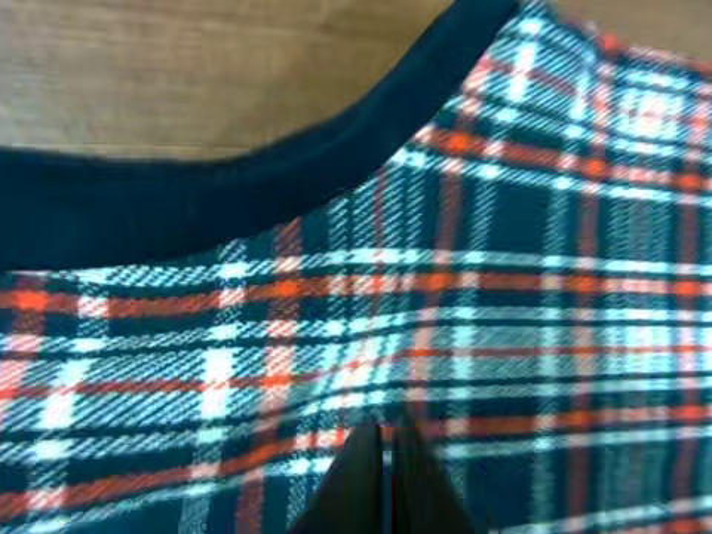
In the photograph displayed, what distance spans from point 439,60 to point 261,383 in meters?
0.096

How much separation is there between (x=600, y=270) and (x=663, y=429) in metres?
0.055

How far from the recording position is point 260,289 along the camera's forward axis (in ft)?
0.381

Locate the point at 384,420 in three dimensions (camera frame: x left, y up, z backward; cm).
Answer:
(-0.8, -3.9, -12.2)

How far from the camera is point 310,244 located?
119 mm

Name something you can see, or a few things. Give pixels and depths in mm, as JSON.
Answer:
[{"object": "plaid cloth", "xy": [585, 267], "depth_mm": 139}]

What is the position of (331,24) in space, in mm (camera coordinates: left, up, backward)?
(6, 64, -129)

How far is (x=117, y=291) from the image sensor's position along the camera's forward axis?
0.359 ft

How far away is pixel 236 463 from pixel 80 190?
70 mm

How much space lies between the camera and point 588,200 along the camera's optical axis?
0.140 m

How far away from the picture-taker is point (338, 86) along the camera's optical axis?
0.128 meters

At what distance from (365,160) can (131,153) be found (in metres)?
0.055

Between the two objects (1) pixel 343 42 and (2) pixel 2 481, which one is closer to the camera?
(2) pixel 2 481

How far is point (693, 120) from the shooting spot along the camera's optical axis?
0.147 m

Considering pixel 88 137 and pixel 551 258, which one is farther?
pixel 551 258

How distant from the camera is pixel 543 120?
13.4 centimetres

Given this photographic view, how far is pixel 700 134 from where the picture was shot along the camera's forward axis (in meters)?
0.149
